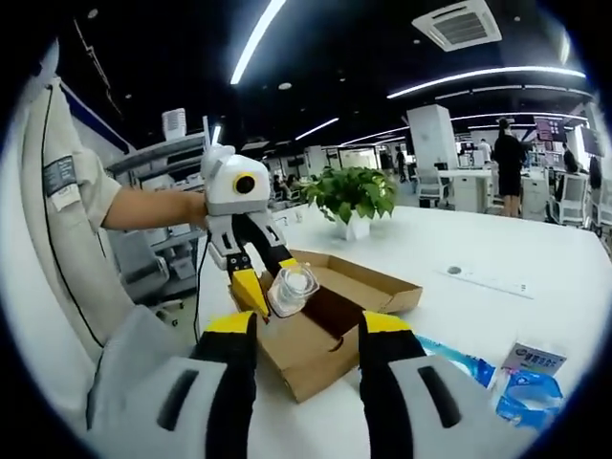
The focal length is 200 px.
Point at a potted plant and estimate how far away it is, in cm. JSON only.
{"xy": [356, 196], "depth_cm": 71.6}
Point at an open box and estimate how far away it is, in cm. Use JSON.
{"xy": [329, 321], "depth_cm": 36.0}
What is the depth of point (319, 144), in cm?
599.3
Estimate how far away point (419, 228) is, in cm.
76.3
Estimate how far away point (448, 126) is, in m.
4.067
